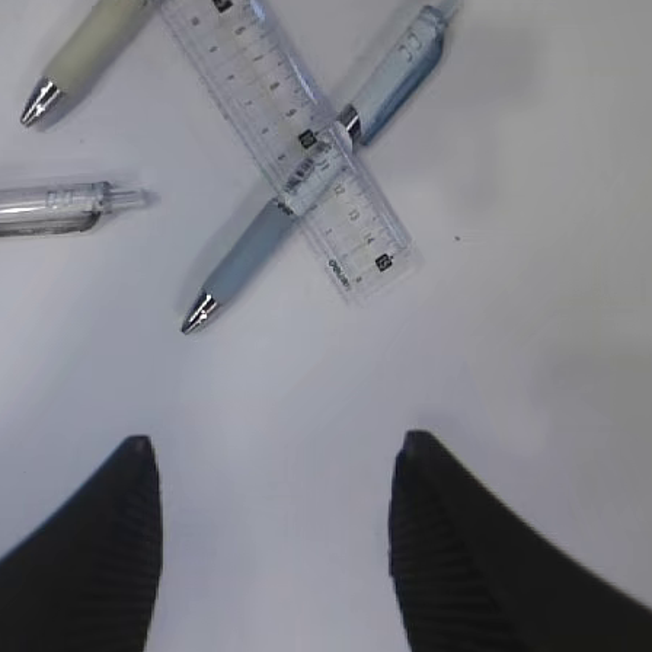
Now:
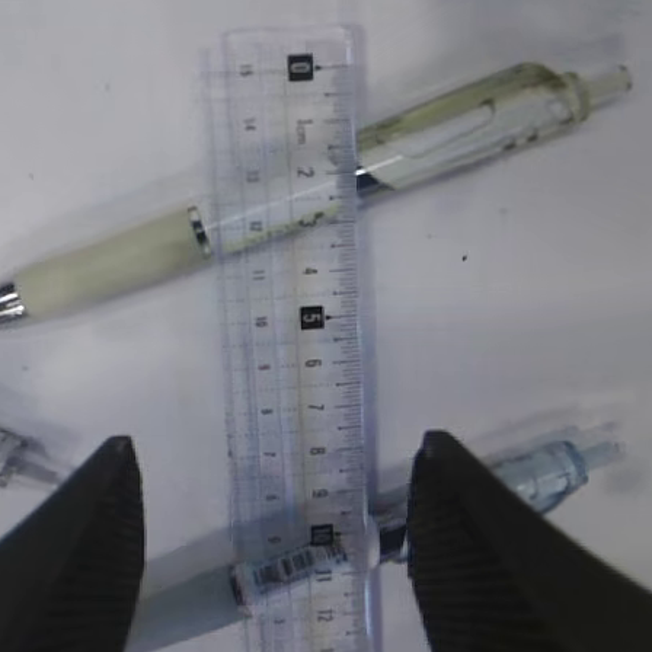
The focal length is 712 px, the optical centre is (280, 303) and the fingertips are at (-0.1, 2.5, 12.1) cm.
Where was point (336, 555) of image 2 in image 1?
[324, 148]
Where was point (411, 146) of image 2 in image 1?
out of view
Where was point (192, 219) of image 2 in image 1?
out of view
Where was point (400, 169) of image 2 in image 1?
out of view
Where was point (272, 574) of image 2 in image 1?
[293, 181]
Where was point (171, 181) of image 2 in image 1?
out of view
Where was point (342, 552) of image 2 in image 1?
[326, 144]
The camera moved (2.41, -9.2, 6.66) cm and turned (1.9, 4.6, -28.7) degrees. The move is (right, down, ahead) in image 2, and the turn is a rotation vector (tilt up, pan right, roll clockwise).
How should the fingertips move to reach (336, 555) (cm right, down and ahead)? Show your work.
Same point in image 1: (324, 148)
Lens distortion: small
With the camera's turn undone = (324, 148) rotated by (-1.9, -4.6, 28.7) degrees = (331, 198)
Parallax in y = 198 - 555 = -357 px
Pixels from centre = 198 - 303 = -105 px
Depth = (focal length × move down - pixels from centre × move ahead) / parallax = (712 × (-9.2) - (-105) × 6.66) / (-357) = (-6550.4 - (-699.3)) / (-357) = -5851.1 / (-357) = 16.4 cm
Right of the camera = (x - centre x) × depth / focal length = (336 - 280) × 16.4 / 712 = 1.3 cm
Down from the camera = (y - centre y) × depth / focal length = (555 - 303) × 16.4 / 712 = 5.8 cm
Offset = (right, down, depth) - fingertips = (1.3, 5.8, 16.4) - (-0.1, 2.5, 12.1) = (1.4, 3.3, 4.3) cm
Between the fingers? no
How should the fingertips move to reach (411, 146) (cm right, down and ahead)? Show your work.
Same point in image 1: out of view, so can't triangulate
Depth by eye ≈ 14.7 cm
Right of the camera = (x - centre x) × depth / focal length = (411 - 280) × 14.7 / 712 = 2.7 cm
Down from the camera = (y - centre y) × depth / focal length = (146 - 303) × 14.7 / 712 = -3.2 cm
Offset = (right, down, depth) - fingertips = (2.7, -3.2, 14.7) - (-0.1, 2.5, 12.1) = (2.8, -5.7, 2.6) cm
Between the fingers? no
